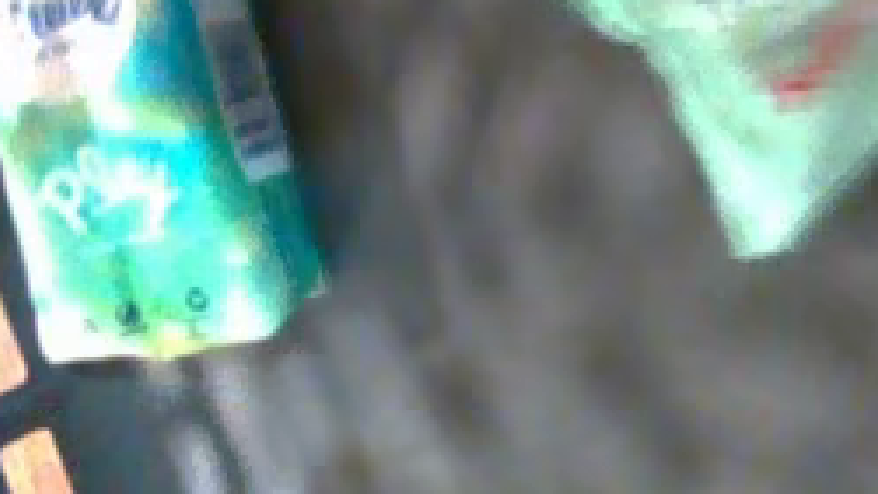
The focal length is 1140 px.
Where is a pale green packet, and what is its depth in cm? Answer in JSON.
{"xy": [103, 33], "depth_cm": 19.4}
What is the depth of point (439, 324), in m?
0.214
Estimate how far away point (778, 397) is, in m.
0.193
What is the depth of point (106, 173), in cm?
19.9
